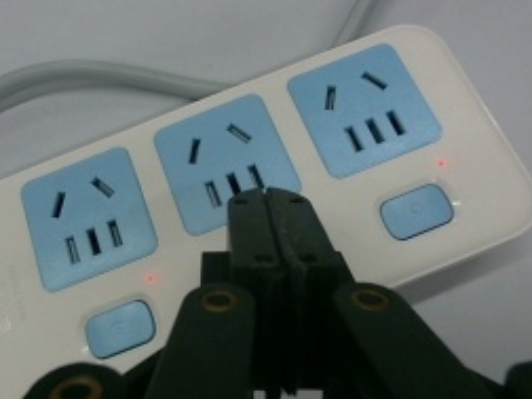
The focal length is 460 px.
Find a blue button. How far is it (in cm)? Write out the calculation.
Location: (416, 212)
Opposite edges: (384, 224), (445, 200)
Span in pixels = √((445 - 384)² + (224 - 200)²) = 66 px
Physical span ≈ 1.8 cm
Depth = focal length × physical span / span in pixels = 460 × 1.8 / 66 = 12.5 cm
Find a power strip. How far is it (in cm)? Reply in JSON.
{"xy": [62, 252], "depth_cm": 12.7}
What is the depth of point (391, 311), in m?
0.067
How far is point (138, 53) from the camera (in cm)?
18.1
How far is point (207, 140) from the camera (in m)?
0.133
